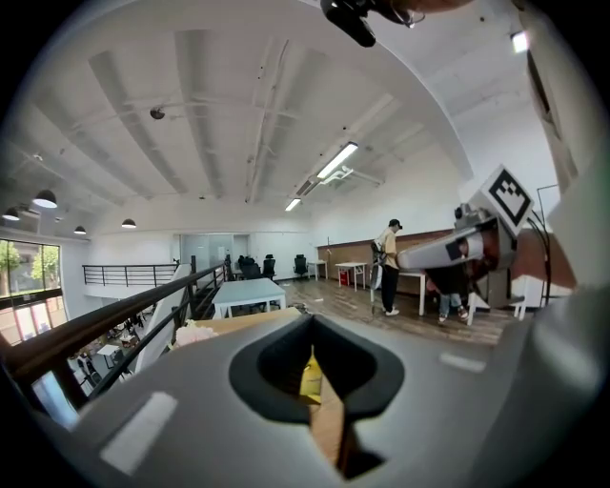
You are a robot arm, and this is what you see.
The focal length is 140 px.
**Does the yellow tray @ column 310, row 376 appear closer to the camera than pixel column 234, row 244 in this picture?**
yes

